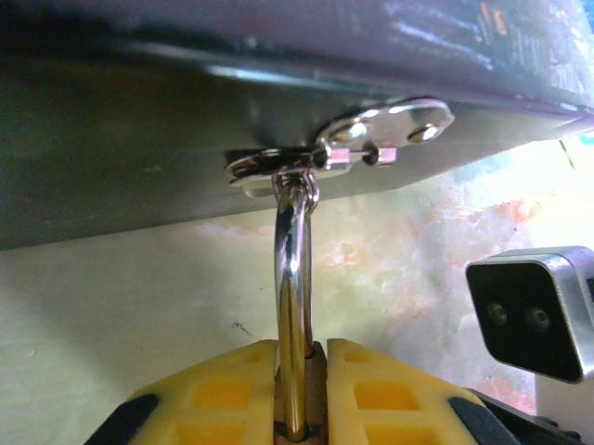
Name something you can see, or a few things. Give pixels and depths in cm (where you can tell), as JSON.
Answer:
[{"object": "thin silver U-shaped shackle", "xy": [293, 269], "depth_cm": 6.2}, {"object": "silver hasp", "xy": [371, 138]}]

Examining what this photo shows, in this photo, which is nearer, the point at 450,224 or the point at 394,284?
the point at 394,284

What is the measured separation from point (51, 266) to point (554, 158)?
1.357 ft

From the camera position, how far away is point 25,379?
8.3cm

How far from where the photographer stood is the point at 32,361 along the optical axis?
0.08m

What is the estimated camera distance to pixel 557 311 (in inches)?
4.68

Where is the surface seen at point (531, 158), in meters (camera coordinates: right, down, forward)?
(0.201, -0.055, 0.311)

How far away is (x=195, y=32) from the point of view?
0.117 ft

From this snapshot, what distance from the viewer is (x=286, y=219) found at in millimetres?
64

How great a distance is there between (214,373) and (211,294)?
0.04 metres

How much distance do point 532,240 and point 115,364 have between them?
295 mm

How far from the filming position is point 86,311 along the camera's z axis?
0.09 meters

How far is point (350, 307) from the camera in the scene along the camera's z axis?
149mm

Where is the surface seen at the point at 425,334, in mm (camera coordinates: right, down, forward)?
(62, 54, 176)

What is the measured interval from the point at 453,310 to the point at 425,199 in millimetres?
61

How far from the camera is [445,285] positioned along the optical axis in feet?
0.64

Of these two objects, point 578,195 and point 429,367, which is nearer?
point 429,367

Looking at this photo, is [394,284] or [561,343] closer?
[561,343]
